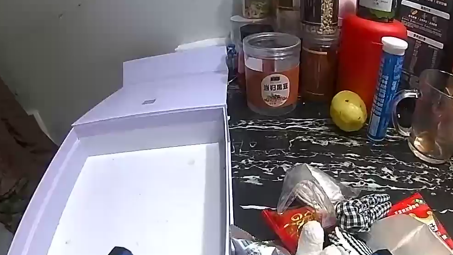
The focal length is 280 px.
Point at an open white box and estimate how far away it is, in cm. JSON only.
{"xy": [140, 205], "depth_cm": 30.3}
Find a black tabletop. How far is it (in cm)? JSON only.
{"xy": [341, 151], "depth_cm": 36.1}
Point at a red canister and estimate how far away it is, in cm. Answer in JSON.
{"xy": [364, 50], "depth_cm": 34.0}
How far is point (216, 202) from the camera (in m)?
0.303
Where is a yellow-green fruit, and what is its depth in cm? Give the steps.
Pixel: (348, 110)
Endpoints: (333, 96), (363, 126)
Span in the image = sqrt((363 - 333)**2 + (126 - 96)**2) = 42 px
Actual span ~ 5.8 cm
Depth = focal length * actual span / span in the image = 280 * 5.8 / 42 = 38.7 cm
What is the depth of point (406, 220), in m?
0.214
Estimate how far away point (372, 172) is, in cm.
33.0
